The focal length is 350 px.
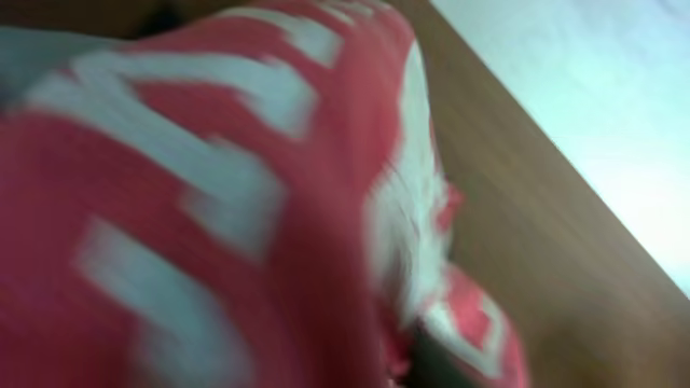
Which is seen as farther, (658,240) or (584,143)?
(658,240)

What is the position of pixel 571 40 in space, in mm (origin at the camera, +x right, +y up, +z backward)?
(260, 178, -399)

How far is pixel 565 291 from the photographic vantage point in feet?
1.51

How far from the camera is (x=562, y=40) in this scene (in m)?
0.40

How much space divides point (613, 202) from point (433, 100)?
1.413 ft

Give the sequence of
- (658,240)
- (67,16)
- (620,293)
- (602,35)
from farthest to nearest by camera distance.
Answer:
(658,240) → (620,293) → (602,35) → (67,16)

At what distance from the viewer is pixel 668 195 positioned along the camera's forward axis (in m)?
0.54

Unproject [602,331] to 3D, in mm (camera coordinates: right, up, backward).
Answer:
(369, -197, -499)

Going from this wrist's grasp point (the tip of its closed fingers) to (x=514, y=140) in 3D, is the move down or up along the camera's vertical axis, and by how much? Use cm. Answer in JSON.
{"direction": "up", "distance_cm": 10.6}

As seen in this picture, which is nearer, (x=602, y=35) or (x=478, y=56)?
(x=602, y=35)

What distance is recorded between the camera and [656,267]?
666 millimetres

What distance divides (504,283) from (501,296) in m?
0.01

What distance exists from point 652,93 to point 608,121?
2.29 inches

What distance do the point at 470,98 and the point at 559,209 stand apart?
21.7 cm

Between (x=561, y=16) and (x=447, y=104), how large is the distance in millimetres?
154

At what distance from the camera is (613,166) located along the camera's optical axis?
52.9cm

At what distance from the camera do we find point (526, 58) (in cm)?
43.6

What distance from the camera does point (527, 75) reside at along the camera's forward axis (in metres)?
0.46

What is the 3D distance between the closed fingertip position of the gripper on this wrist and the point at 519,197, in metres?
0.41

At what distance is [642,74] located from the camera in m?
0.40

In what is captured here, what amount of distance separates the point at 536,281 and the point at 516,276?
0.137 ft

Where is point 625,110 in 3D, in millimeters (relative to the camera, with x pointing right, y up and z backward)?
(360, 109, -446)

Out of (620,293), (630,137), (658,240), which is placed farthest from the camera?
(658,240)

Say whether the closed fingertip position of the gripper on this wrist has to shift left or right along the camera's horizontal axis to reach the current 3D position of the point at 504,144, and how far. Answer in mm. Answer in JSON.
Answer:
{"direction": "right", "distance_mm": 202}

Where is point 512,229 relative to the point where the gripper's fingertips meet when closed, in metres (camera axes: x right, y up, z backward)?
(0.202, -0.008, -0.325)

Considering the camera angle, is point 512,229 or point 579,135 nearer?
point 512,229

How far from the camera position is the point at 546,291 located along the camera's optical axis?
0.44m
